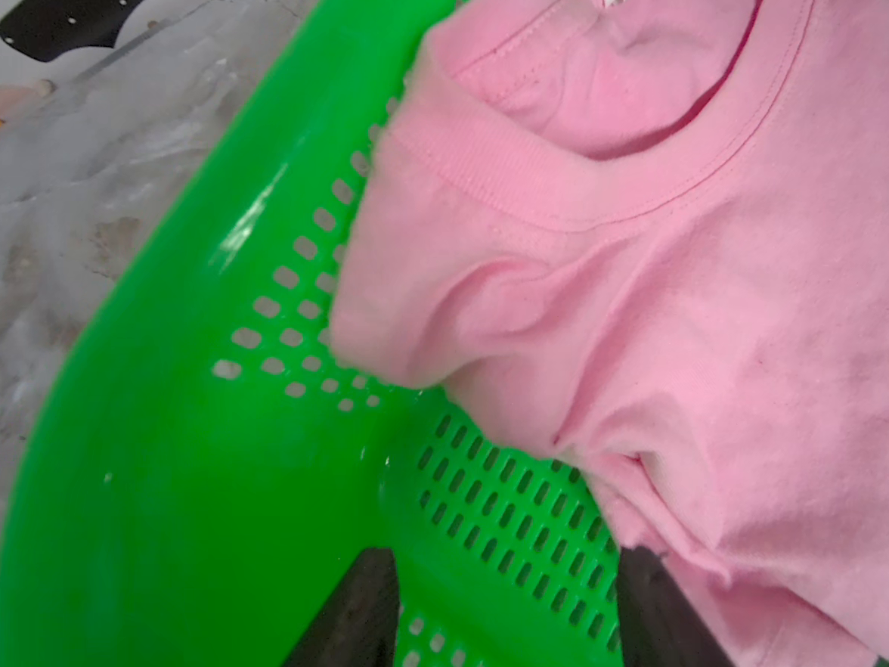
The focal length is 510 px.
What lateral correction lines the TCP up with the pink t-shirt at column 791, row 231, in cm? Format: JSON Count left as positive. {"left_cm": -8.9}
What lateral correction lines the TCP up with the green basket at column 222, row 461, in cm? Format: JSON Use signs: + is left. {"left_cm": 6.6}
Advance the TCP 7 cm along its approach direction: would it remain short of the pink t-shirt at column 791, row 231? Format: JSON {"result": true}
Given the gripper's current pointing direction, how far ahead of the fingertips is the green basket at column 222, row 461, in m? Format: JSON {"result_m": 0.022}
